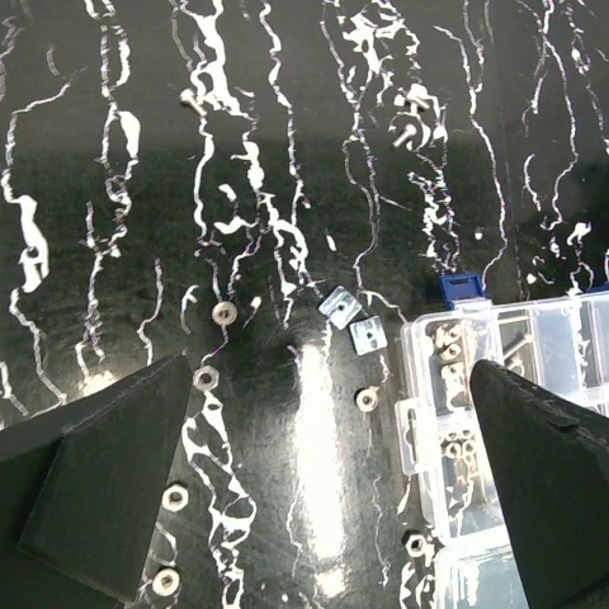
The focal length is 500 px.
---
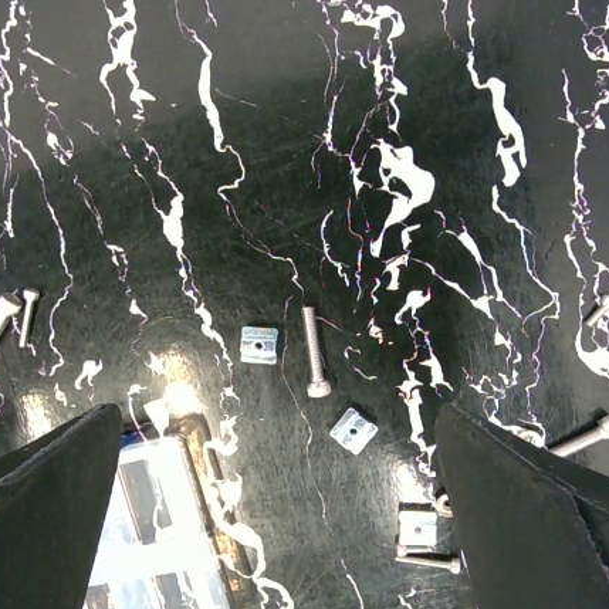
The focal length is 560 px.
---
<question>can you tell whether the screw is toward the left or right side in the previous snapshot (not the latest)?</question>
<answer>right</answer>
